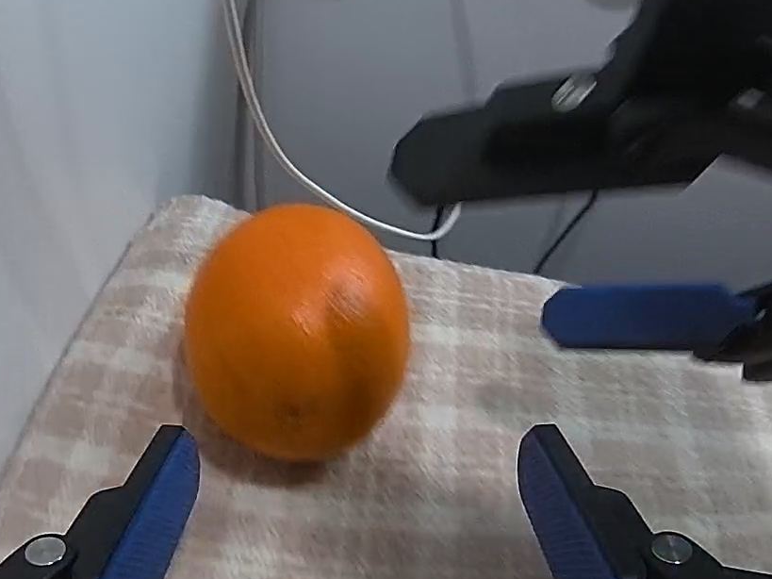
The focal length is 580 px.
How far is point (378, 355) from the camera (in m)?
0.144
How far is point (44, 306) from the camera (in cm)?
16.2
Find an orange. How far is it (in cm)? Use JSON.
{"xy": [300, 335], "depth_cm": 13.5}
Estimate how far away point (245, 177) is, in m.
0.417
